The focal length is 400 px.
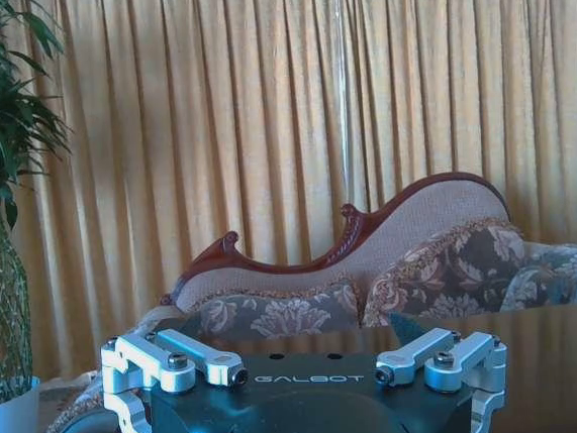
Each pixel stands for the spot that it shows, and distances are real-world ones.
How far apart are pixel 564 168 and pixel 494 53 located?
867 millimetres

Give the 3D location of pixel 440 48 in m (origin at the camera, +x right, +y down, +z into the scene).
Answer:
(0.933, -1.034, 2.499)

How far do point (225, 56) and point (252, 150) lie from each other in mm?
564

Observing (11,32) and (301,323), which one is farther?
(11,32)

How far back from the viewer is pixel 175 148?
7.549 ft

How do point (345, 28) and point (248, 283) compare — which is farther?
point (345, 28)

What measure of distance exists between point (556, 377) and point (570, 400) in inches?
1.88

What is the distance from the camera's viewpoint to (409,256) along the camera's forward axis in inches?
66.87

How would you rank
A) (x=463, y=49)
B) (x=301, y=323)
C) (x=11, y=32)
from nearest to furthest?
(x=301, y=323) → (x=11, y=32) → (x=463, y=49)

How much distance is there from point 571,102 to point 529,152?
16.58 inches

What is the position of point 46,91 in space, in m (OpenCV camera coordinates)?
(-1.345, -0.698, 2.179)

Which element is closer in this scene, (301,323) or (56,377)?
(301,323)

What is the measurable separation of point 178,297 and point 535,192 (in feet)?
7.500

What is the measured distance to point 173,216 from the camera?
7.630 ft

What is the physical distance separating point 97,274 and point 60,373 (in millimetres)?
643

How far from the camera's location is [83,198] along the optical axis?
2.235 metres

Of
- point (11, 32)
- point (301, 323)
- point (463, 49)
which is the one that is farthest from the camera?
point (463, 49)

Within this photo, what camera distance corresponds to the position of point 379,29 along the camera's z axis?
2438 mm

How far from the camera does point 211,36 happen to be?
2.292m

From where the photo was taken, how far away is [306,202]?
2.403 metres

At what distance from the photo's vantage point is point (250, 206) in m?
2.357

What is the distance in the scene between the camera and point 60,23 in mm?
2180

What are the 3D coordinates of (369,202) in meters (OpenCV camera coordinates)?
(0.492, -0.085, 2.455)
